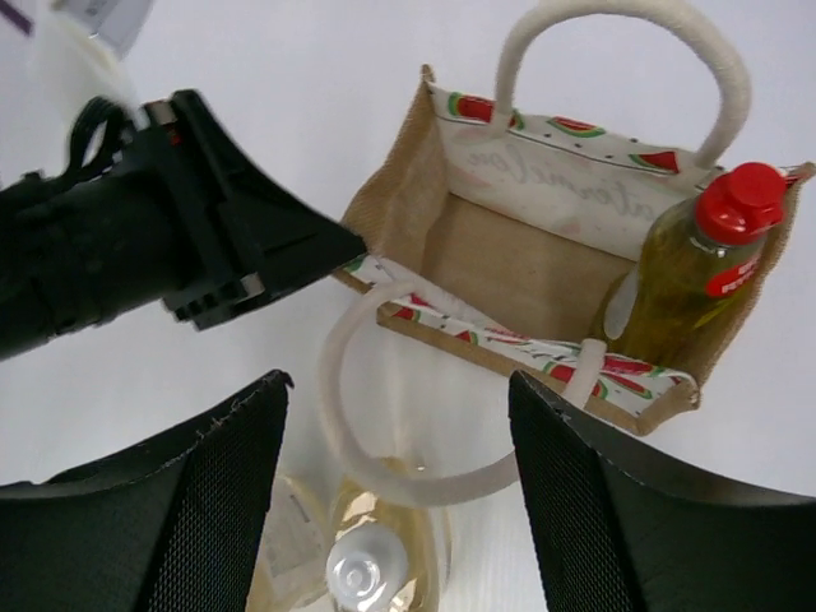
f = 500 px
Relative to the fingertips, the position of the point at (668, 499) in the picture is lower.
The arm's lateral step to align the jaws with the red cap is 14 cm right.
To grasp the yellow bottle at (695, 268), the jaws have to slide right.
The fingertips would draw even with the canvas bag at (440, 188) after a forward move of 23 cm.
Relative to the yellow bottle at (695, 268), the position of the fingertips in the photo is lower.
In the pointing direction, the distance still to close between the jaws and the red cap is 8 cm.
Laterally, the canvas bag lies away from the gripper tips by 3 cm right.
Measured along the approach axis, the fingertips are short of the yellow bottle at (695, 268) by 8 cm.
